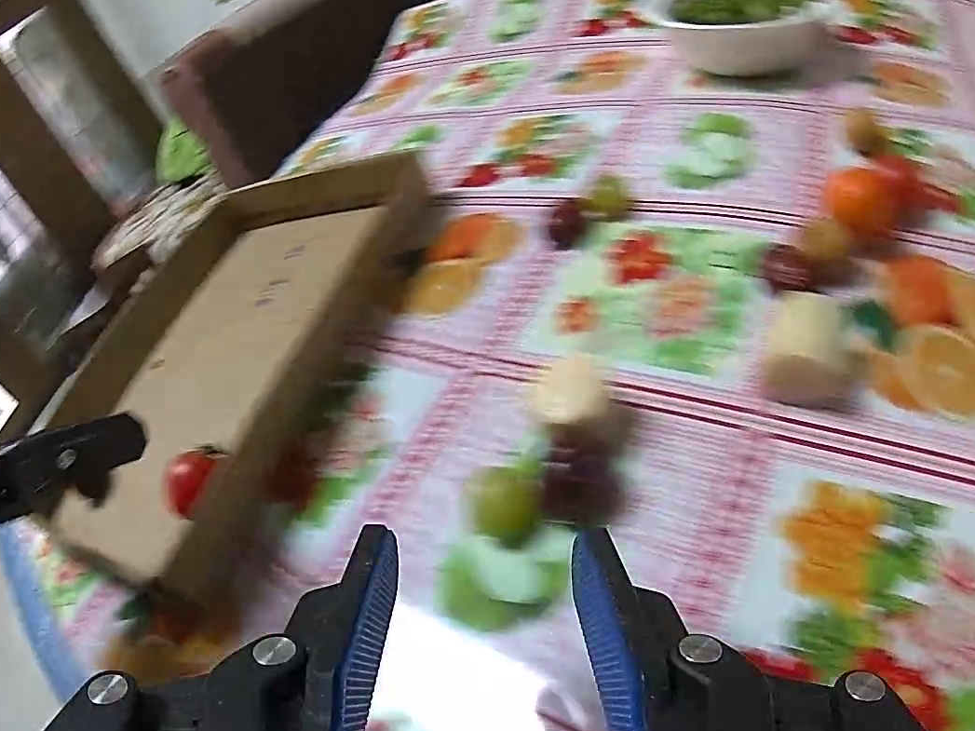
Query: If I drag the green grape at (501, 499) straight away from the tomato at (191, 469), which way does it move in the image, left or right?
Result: right
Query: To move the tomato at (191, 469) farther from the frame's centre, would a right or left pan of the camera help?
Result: right
